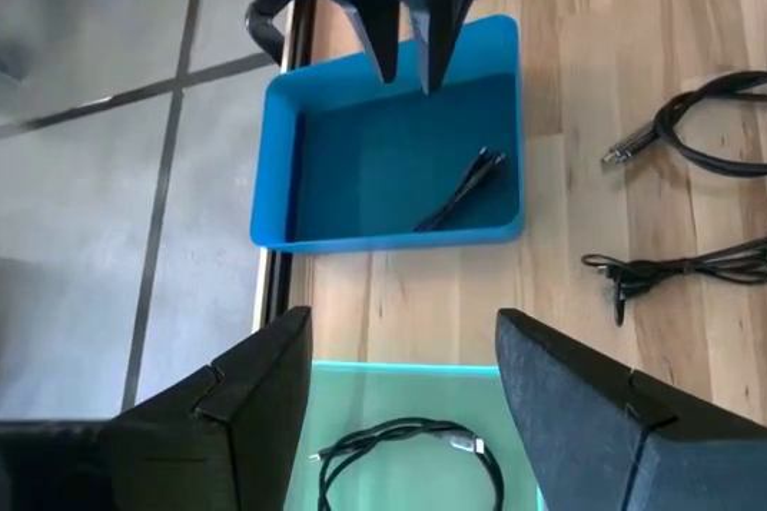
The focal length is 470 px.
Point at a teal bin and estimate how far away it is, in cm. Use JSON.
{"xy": [415, 475], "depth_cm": 38.9}
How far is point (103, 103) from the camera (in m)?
2.469
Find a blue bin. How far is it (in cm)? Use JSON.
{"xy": [371, 146], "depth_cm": 49.1}
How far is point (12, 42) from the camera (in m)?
3.123
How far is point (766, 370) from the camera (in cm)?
30.6
